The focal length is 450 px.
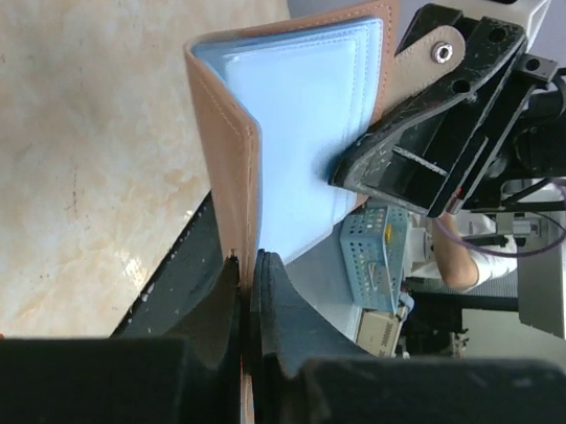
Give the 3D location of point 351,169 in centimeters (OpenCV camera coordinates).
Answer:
(2.8, -1.8, 18.9)

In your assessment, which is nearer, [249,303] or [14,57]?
[249,303]

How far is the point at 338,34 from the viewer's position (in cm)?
15.8

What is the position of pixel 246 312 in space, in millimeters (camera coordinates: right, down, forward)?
(-9, 24, 106)

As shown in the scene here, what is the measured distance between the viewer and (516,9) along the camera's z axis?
0.793 ft

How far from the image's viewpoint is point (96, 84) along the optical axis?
29.4 cm

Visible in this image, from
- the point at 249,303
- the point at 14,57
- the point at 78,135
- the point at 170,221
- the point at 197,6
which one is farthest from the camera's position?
the point at 197,6

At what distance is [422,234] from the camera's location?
1.382 m

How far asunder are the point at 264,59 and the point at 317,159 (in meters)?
0.053

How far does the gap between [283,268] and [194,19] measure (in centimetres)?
34.7

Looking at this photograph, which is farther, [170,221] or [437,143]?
[170,221]

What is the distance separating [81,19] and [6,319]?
18.9 cm

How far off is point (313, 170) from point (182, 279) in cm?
23.4

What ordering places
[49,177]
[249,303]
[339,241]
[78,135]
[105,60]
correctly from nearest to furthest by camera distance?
[249,303], [49,177], [78,135], [105,60], [339,241]

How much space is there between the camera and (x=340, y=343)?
0.084 m

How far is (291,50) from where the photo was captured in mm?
148

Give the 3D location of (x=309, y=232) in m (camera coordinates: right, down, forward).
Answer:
(0.011, 0.009, 0.198)

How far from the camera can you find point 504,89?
0.242 metres

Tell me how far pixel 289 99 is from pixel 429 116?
0.084 meters

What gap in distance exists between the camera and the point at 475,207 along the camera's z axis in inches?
14.34

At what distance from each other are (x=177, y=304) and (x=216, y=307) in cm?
29.0

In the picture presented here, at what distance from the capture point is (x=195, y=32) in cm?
40.8
